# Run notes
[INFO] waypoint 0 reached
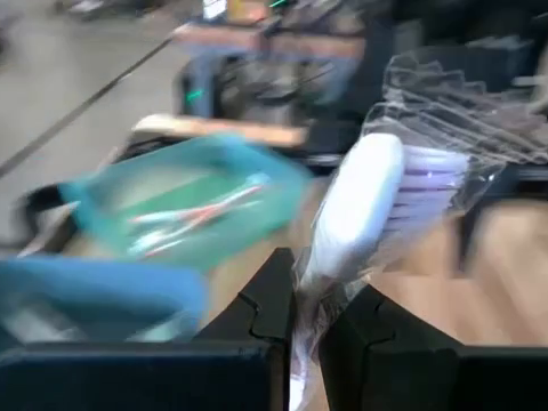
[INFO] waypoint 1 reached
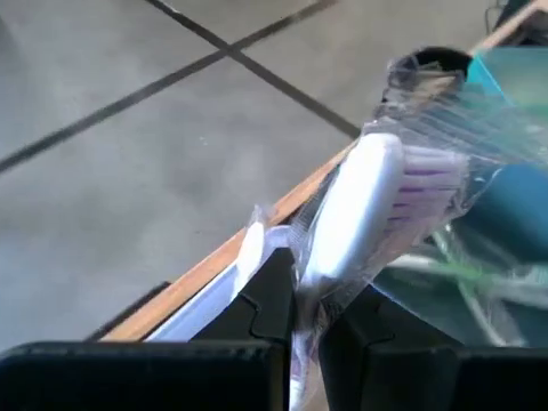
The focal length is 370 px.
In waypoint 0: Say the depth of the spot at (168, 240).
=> 1.4ft
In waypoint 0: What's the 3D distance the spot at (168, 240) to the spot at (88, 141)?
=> 7.9ft
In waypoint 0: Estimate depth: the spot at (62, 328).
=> 1.1ft
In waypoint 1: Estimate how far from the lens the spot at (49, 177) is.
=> 4.7ft
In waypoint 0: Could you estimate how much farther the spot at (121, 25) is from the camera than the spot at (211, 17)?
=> 11.4ft
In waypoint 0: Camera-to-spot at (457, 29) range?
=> 0.8ft
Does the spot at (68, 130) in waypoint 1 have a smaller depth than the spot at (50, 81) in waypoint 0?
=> yes
